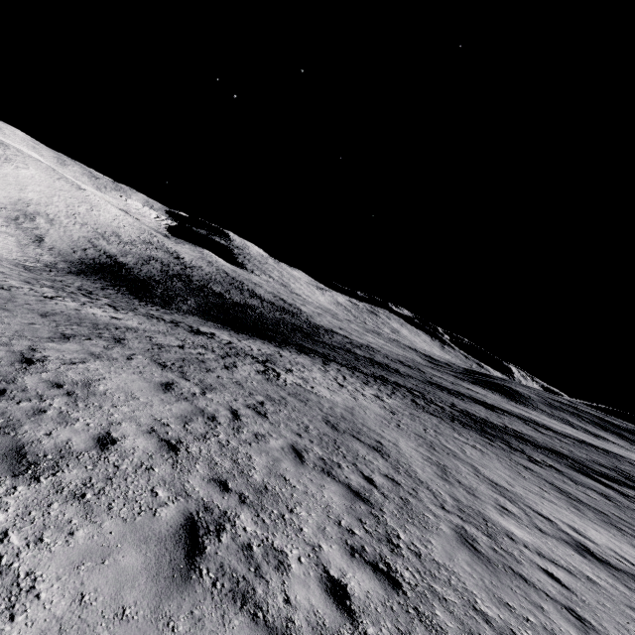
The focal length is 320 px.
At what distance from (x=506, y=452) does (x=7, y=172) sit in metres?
111

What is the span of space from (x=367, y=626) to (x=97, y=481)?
3773 millimetres

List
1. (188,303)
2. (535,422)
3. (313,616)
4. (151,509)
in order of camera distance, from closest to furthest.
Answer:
(313,616) < (151,509) < (535,422) < (188,303)

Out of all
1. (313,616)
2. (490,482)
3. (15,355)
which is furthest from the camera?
(490,482)

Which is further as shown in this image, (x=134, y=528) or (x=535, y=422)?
(x=535, y=422)

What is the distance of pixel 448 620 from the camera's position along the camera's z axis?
421 cm

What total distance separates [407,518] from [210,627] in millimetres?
4902

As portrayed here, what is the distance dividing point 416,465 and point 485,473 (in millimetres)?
5046

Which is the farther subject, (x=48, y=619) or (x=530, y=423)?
(x=530, y=423)

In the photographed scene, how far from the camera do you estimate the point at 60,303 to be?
1571cm

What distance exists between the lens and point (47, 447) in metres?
4.46

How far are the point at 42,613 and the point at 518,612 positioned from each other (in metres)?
6.29

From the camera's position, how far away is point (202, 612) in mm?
3033

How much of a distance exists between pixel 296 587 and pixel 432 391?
39505mm

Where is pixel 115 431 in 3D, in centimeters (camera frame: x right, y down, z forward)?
(-355, 200, 559)

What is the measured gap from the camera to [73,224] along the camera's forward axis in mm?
79500

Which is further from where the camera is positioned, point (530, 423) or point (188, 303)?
point (188, 303)

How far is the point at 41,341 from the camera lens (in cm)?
863

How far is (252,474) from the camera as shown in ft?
19.5

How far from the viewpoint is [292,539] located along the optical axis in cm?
459

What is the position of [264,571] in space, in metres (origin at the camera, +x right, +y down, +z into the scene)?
(-0.64, 3.05, 3.82)

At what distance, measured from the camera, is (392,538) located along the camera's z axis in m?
5.67

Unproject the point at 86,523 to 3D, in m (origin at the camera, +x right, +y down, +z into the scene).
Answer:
(-2.54, 2.27, 3.50)
